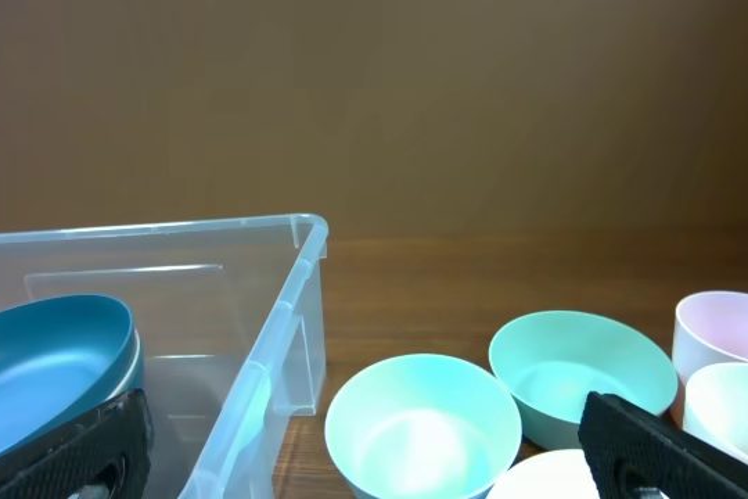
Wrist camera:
After mirroring the image top-to-bottom, on which side of the gripper, right or left, would the pink cup sit?
Right.
If the gripper visits the pink cup and then comes home, is the homeward part of the trip rightward as seen from the wrist camera?
No.
